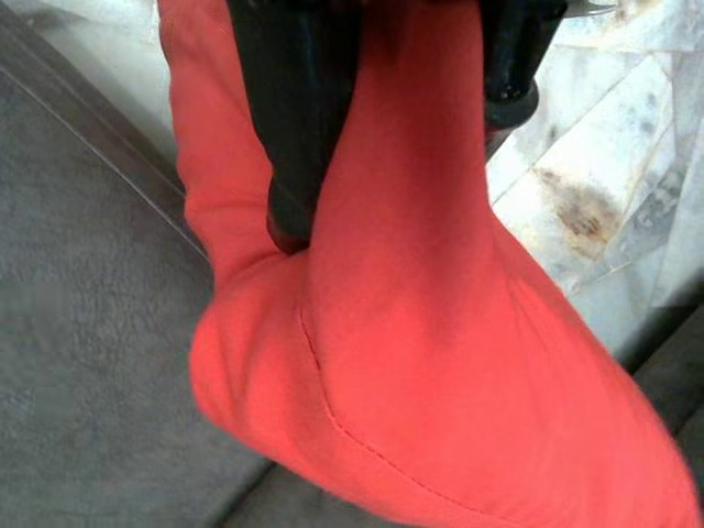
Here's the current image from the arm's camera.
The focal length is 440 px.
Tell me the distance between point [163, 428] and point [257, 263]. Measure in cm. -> It's about 17.4 centimetres.
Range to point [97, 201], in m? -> I'd estimate 0.226 metres.
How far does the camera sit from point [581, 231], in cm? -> Maybe 86.5 centimetres.
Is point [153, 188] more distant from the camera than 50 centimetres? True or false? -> False
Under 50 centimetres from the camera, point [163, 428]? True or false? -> True
